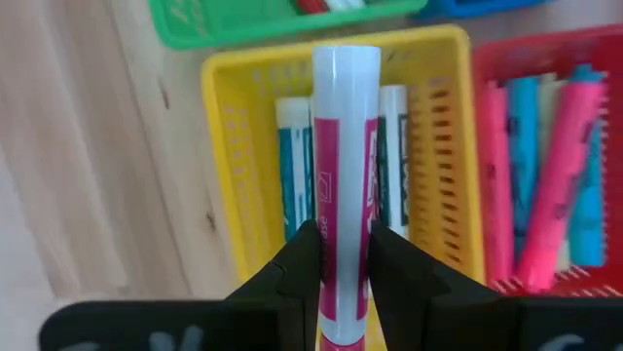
Out of point 213,123 and point 576,230, which one is the farther away? Answer: point 576,230
Of point 93,221 and point 320,227, which sits deeper in the scene? Answer: point 93,221
Which has the lower depth value, point 131,259 or point 277,279? Answer: point 277,279
Camera-to-point 137,138 range (m)? Answer: 0.174
What distance separates point 277,279 from point 131,259 (m)? Answer: 0.155
How far would I have to move to get from point 213,123 to point 576,230 in a straight line (m)? Answer: 0.208
